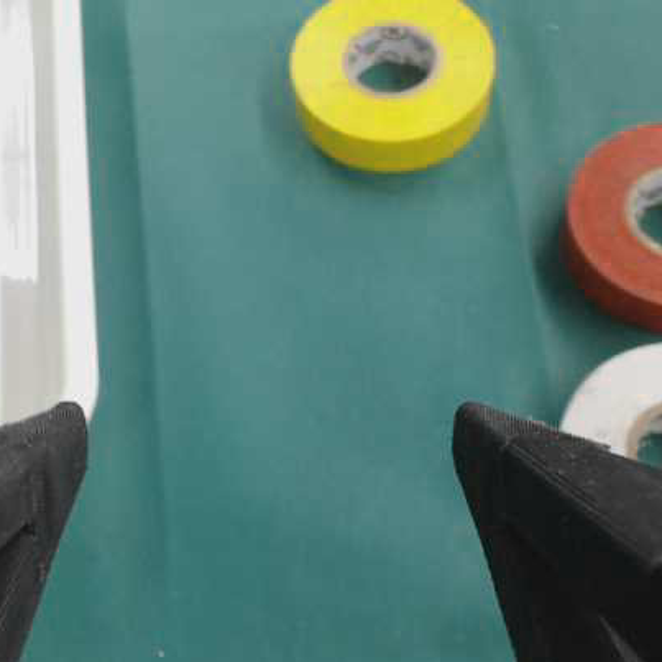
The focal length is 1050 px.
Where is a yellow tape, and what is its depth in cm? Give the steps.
Location: (373, 130)
Edges: (294, 86), (490, 86)
Apparent size = 490 − 294 = 196 px
Actual size ≈ 7.1 cm
Distance from the camera = focal length × actual size / apparent size = 1050 × 7.1 / 196 = 38.0 cm
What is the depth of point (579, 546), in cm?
11.5
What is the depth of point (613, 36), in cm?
40.3
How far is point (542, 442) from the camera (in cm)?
13.6
